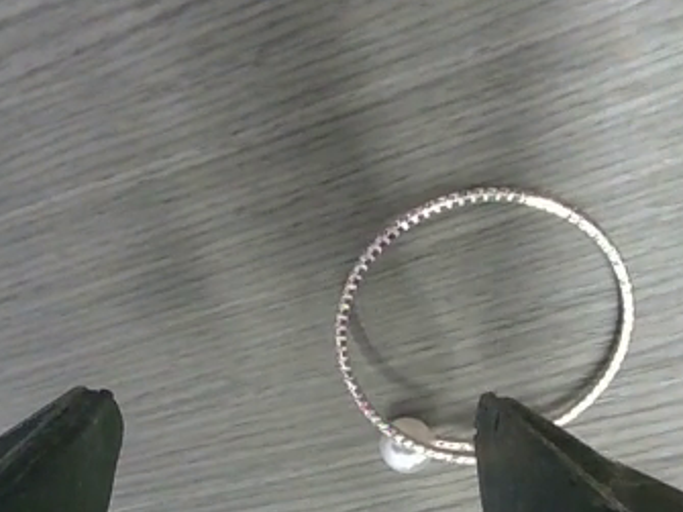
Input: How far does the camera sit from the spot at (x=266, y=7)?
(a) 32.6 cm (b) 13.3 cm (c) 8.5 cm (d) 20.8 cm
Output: b
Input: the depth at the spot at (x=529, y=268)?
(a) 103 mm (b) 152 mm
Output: b
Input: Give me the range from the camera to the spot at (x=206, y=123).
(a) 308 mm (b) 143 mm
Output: b
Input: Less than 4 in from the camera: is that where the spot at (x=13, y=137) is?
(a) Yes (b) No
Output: b
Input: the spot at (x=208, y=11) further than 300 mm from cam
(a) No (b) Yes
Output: a
